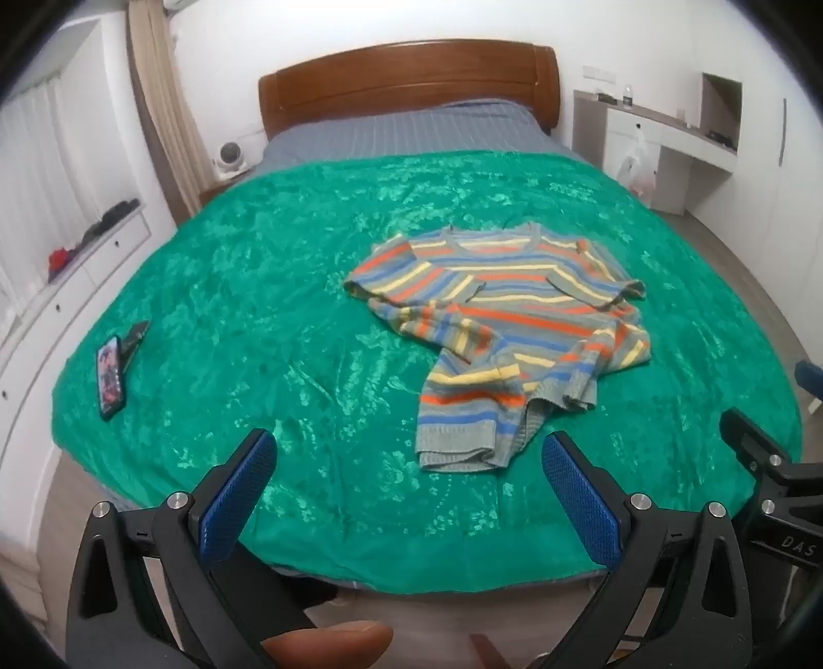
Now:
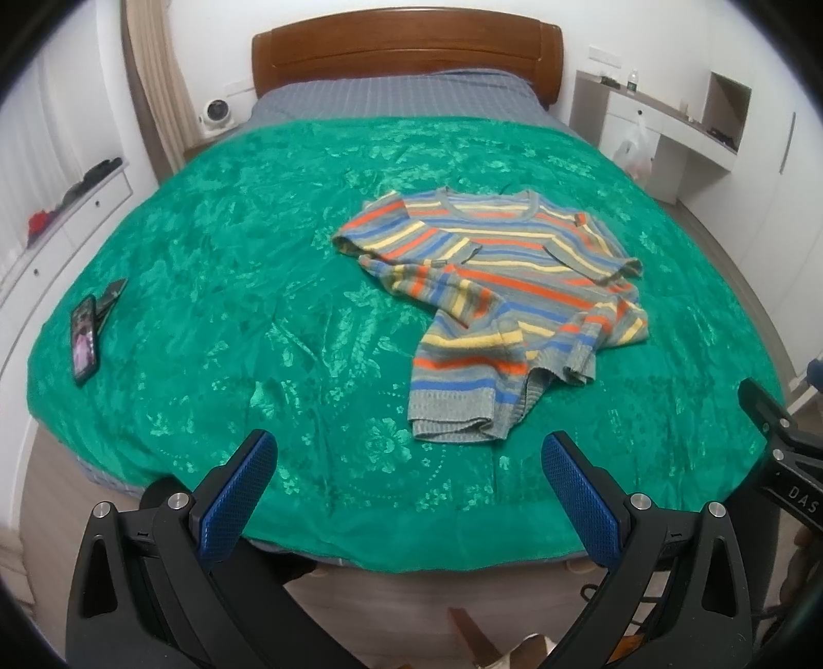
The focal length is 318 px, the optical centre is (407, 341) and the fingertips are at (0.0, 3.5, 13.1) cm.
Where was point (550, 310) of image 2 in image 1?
[552, 340]
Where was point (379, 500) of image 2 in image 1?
[390, 527]
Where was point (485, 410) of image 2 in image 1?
[487, 440]
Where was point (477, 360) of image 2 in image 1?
[478, 394]
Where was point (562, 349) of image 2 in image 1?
[561, 379]
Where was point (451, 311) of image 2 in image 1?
[454, 349]
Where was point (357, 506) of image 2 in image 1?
[370, 533]
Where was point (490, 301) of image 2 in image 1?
[489, 338]
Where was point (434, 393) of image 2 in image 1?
[439, 427]
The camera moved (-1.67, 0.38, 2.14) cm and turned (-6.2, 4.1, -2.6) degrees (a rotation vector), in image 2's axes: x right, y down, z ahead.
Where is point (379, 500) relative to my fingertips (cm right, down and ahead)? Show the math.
Match in image 1: (390, 527)
Lens distortion: large, but it mostly cancels out here
Corrected for the turn = (390, 527) rotated by (6.2, -4.1, 2.6) degrees = (361, 483)
Parallax in x = 361 - 379 = -18 px
Pixels from centre = 361 - 407 = -46 px
Depth = (focal length × move right - pixels from centre × move ahead) / parallax = (318 × (-1.67) - (-46) × 2.14) / (-18) = (-531.06 - (-98.44)) / (-18) = -432.62 / (-18) = 24.0 cm
Right of the camera ≈ -2.4 cm
Down from the camera ≈ 13.1 cm
Offset = (right, down, depth) - fingertips = (-2.4, 13.1, 24.0) - (0.0, 3.5, 13.1) = (-2.4, 9.6, 10.9) cm
Between the fingers? no
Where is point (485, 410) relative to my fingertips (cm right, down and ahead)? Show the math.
Match in image 1: (487, 440)
Lens distortion: small
Corrected for the turn = (487, 440) rotated by (6.2, -4.1, 2.6) degrees = (458, 405)
Parallax in x = 458 - 485 = -27 px
Pixels from centre = 458 - 407 = 51 px
Depth = (focal length × move right - pixels from centre × move ahead) / parallax = (318 × (-1.67) - 51 × 2.14) / (-27) = (-531.06 - 109.14) / (-27) = -640.2 / (-27) = 23.7 cm
Right of the camera ≈ 6.1 cm
Down from the camera ≈ 5.3 cm
Offset = (right, down, depth) - fingertips = (6.1, 5.3, 23.7) - (0.0, 3.5, 13.1) = (6.1, 1.8, 10.6) cm
Between the fingers? no
